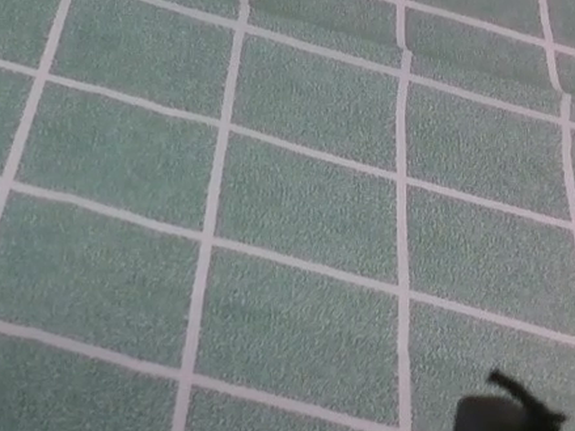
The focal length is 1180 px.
Is the spot at pixel [491, 292] nearer than 22 inches to the camera or not? Yes
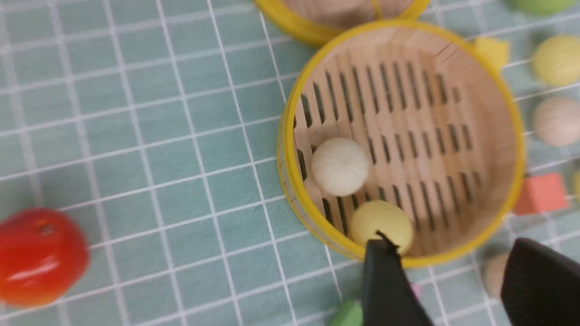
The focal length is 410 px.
Is the spot at pixel [258, 117] nearer than 7 inches to the camera or not? No
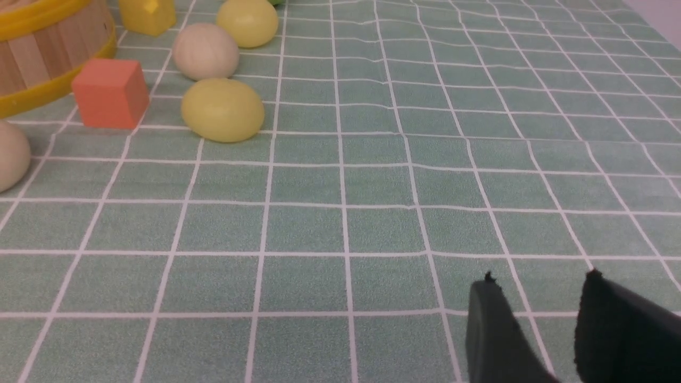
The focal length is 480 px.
Is the spot at pixel [493, 242] nearer than 5.1 inches to the camera or not? No
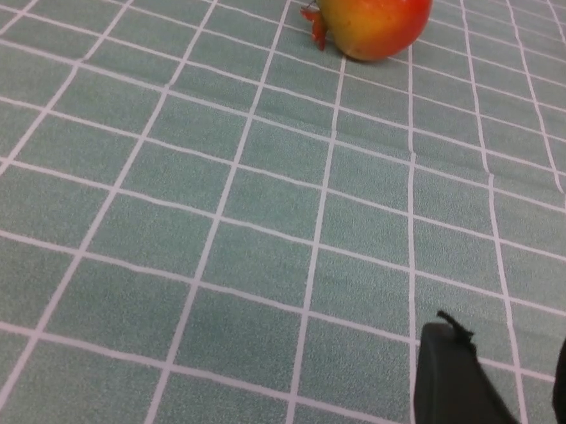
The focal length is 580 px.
Is the spot at pixel [133, 269] nearer than 5.9 inches to the camera or not? No
